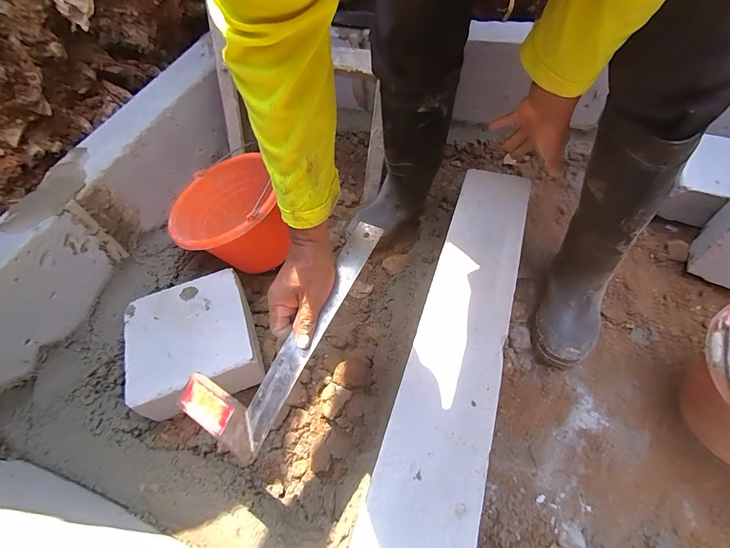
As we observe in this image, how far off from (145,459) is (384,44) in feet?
2.29

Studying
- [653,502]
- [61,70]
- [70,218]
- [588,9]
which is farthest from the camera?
[61,70]

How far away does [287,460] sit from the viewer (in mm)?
561

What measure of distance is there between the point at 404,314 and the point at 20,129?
765mm

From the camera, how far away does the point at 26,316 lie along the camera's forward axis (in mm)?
550

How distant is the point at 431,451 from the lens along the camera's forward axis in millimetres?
332

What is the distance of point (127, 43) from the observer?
77.0cm

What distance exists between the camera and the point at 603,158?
18.00 inches

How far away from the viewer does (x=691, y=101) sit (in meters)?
0.34

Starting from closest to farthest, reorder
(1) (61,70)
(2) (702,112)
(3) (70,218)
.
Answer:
(2) (702,112)
(3) (70,218)
(1) (61,70)

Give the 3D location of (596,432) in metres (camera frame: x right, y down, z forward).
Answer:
(0.355, 0.244, 0.525)

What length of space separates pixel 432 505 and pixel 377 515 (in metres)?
0.05

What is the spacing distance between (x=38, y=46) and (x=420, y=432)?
2.874 ft

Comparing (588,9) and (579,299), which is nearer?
(588,9)

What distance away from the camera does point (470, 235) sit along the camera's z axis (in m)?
0.48

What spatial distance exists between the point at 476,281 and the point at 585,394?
0.31m

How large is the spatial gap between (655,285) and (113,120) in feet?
3.70

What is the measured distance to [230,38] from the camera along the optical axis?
268 millimetres

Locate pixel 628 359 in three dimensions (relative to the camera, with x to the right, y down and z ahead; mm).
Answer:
(455, 148, 590)

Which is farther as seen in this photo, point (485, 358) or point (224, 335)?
point (224, 335)

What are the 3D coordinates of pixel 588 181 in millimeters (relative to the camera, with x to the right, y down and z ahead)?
(324, -133, 494)

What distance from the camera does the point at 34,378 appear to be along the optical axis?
0.57 meters

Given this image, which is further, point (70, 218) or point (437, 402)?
point (70, 218)
